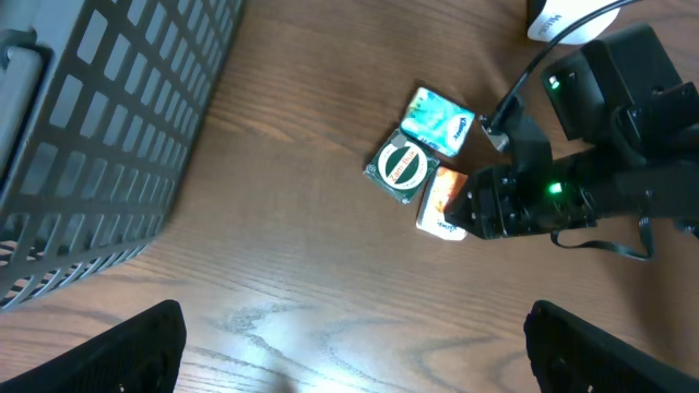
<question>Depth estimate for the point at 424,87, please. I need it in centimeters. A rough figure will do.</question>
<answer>44 centimeters</answer>
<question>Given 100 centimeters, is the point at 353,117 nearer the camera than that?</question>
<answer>yes</answer>
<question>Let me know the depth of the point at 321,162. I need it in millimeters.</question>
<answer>420 millimeters</answer>
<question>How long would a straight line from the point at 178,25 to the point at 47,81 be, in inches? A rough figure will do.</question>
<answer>5 inches</answer>
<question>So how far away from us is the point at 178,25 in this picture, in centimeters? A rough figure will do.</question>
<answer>26 centimeters</answer>
